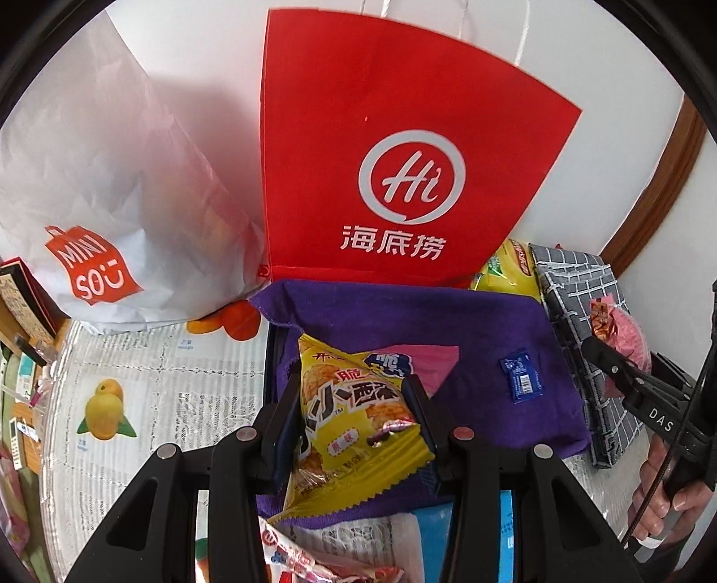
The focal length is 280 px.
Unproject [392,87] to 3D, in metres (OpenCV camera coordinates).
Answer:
(0.023, -0.137, 0.125)

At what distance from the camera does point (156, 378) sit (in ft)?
0.679

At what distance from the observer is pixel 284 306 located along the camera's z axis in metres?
0.245

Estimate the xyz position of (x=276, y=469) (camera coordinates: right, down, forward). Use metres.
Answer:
(-0.021, 0.043, 0.065)

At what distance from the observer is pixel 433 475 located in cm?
6.5

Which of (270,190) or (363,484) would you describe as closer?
(363,484)

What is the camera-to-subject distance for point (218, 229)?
20.9 centimetres

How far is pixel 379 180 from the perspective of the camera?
0.186m

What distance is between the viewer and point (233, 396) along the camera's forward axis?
218 millimetres

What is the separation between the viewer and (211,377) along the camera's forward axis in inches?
8.75

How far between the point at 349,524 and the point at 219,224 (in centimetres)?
26.9

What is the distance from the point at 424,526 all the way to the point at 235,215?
0.961 feet

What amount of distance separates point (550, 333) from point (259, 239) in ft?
1.207

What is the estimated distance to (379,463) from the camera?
0.068 m

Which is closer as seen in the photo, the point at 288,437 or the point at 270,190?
the point at 288,437

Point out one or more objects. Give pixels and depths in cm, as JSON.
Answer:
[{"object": "yellow snack packet", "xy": [350, 416], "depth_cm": 7.9}, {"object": "red paper bag", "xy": [403, 147], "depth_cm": 16.3}, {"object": "pink-and-yellow packet", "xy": [421, 358], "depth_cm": 20.0}, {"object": "small blue sachet", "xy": [522, 375], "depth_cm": 25.7}, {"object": "purple cloth", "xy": [493, 341], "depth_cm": 29.1}]

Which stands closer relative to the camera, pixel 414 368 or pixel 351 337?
pixel 414 368

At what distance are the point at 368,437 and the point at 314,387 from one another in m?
0.028
